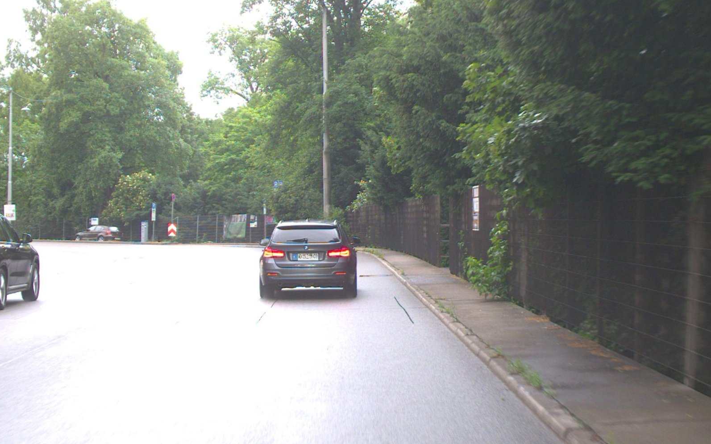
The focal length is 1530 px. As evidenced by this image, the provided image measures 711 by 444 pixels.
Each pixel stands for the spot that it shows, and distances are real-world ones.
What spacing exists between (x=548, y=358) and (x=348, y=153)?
6379cm

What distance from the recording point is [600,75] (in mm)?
14495

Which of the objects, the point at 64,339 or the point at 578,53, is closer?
the point at 578,53

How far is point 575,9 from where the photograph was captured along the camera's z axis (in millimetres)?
12169

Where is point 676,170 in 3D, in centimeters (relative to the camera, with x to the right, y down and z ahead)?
(246, -39, 1173)

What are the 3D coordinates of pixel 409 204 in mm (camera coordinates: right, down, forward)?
(2106, -669, 60202)

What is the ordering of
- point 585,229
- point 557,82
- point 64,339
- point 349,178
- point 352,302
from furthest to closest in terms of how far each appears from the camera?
point 349,178
point 352,302
point 64,339
point 585,229
point 557,82

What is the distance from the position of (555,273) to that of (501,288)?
163 inches

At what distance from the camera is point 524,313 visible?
69.3 ft

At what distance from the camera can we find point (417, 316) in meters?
22.6

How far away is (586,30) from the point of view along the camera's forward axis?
12142 millimetres

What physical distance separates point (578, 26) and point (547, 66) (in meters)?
1.47

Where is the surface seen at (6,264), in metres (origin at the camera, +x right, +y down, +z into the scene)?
(-5.53, 0.66, 24.24)

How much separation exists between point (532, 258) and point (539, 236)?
2.38ft

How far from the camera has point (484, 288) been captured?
27.9 metres

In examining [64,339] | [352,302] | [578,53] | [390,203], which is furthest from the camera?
[390,203]

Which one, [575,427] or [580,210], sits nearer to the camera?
[575,427]

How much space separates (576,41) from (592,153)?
2.81 m

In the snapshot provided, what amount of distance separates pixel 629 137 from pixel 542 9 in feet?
4.04

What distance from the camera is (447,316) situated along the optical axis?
22.5 meters

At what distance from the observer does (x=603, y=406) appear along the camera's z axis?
36.6 feet

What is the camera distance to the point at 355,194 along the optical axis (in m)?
75.9

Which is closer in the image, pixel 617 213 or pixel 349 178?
pixel 617 213
